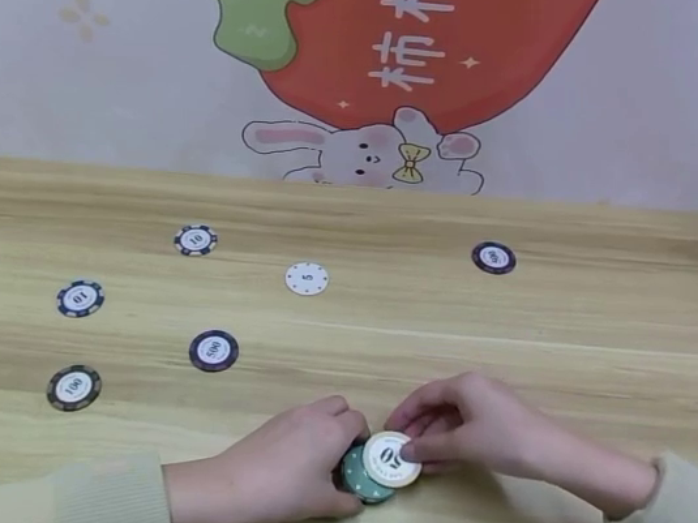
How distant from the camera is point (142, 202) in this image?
0.59 metres

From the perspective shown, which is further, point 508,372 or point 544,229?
point 544,229

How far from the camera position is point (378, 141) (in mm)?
596

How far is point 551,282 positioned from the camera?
22.96 inches

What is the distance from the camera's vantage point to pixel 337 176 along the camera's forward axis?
63.0 centimetres

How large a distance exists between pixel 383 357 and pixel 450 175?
0.736ft

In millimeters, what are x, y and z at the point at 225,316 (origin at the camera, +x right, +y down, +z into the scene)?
(-105, 51, 522)

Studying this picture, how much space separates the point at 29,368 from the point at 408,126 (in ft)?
1.31

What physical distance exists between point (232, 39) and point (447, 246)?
0.29 meters

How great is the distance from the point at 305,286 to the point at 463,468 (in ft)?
0.66

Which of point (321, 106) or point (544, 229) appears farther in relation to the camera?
point (544, 229)

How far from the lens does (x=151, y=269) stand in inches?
21.40

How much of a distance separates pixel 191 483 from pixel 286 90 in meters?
0.37

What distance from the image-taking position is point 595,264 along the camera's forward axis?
60.0 centimetres

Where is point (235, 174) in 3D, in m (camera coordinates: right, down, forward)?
(-0.118, -0.100, 0.623)

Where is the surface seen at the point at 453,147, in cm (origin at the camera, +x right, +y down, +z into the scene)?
(10.0, -12.3, 59.2)

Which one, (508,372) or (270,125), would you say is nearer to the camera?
(508,372)

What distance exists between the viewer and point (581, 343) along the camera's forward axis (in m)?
0.54

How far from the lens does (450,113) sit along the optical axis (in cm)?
55.8

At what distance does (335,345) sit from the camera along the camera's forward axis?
518 millimetres

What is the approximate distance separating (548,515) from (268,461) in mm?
208
